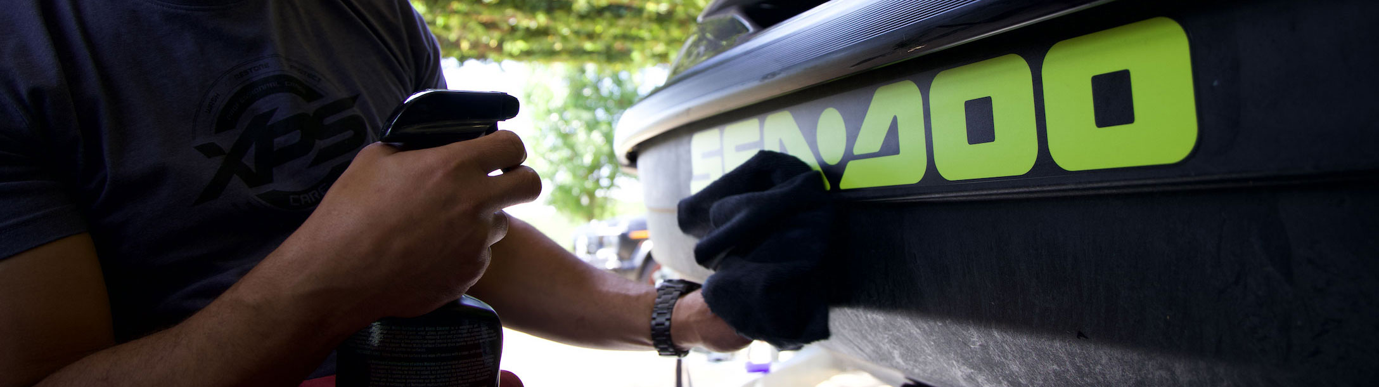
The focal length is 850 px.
distance between the black microfiber cloth at (764, 248) and the spray nozzle at (447, 117) = 11.6 in
the spray nozzle width (real) = 1.6 in
measured depth of the black microfiber cloth at (764, 248) = 29.7 in
